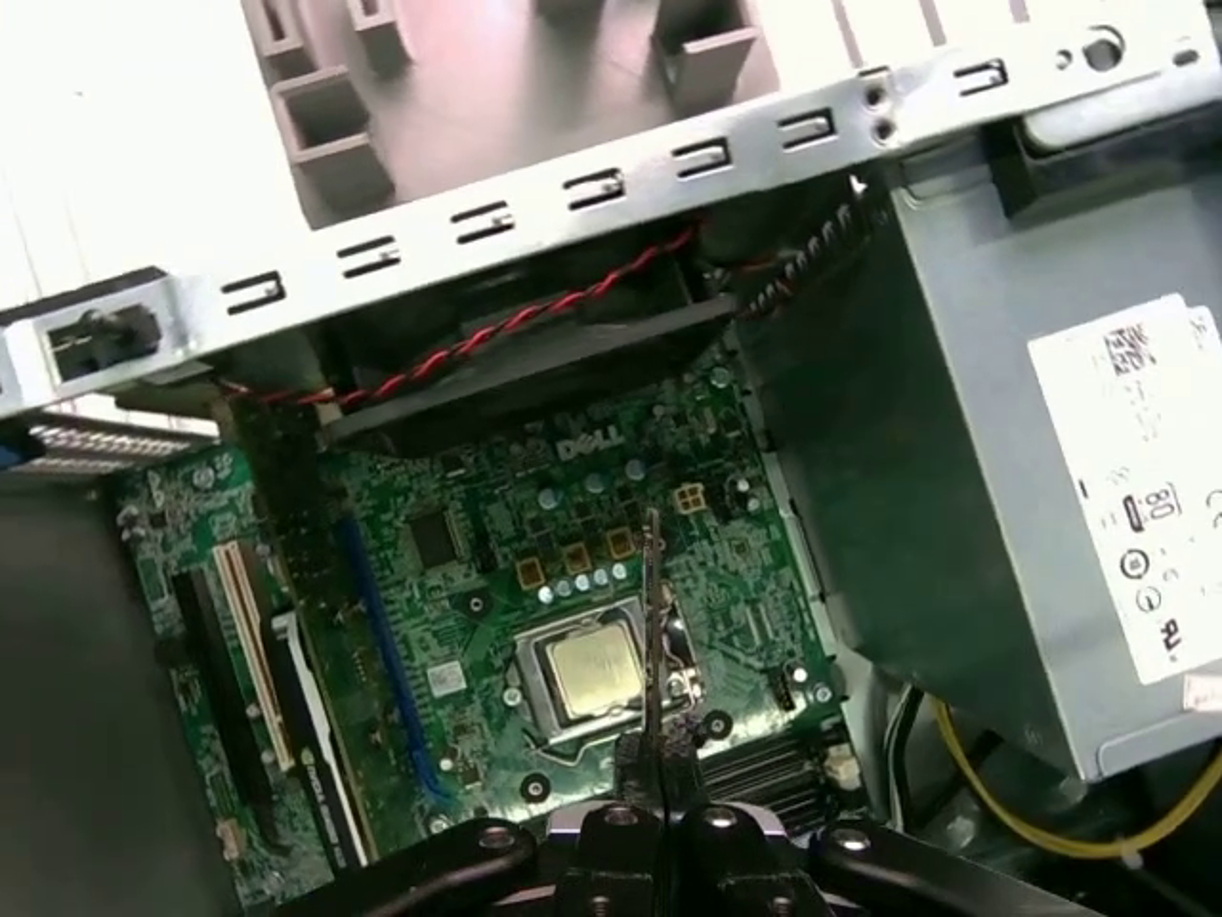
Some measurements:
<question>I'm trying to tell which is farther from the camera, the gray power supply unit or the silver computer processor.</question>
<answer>silver computer processor</answer>
